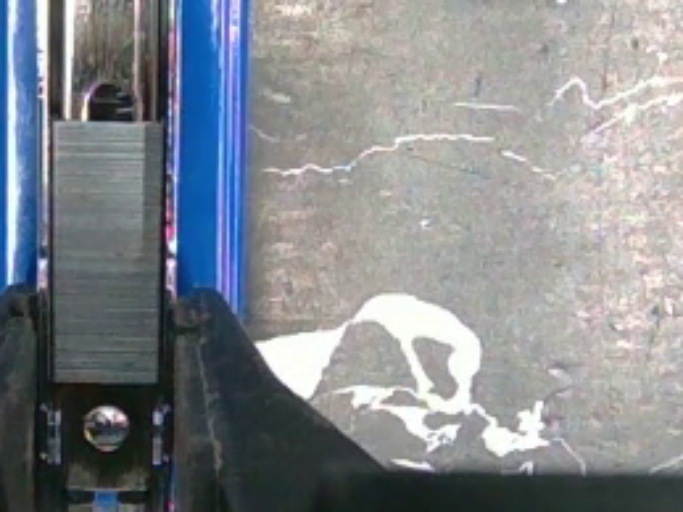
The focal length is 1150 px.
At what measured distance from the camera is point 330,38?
15.5 cm

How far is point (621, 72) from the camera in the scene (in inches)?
6.47

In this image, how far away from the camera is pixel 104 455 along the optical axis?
0.133m

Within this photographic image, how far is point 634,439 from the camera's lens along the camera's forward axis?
0.601 ft

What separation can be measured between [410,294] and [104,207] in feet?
0.188

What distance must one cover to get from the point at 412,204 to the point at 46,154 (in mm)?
59

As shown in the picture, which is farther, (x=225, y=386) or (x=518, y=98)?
(x=518, y=98)

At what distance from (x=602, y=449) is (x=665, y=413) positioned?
11 mm

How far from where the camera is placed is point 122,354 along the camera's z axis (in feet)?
0.429

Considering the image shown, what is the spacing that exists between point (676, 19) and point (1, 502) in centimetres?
11.0

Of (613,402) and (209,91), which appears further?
(613,402)

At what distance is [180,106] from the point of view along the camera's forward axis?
0.139 meters

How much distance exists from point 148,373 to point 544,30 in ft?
0.238

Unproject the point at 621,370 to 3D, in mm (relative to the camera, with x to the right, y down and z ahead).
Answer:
(40, 17, 179)

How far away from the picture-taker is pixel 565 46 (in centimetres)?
16.2

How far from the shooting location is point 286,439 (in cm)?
9.3

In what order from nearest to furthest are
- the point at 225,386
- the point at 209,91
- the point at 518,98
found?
1. the point at 225,386
2. the point at 209,91
3. the point at 518,98

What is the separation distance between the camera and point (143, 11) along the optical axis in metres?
0.122

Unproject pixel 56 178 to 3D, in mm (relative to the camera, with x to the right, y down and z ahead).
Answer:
(-32, -9, 124)

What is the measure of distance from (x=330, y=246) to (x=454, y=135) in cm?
2.3

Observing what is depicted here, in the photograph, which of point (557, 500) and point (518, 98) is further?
point (518, 98)

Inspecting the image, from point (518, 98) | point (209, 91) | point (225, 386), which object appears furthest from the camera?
point (518, 98)

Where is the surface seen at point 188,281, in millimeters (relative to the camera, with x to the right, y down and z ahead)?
(-20, 3, 143)
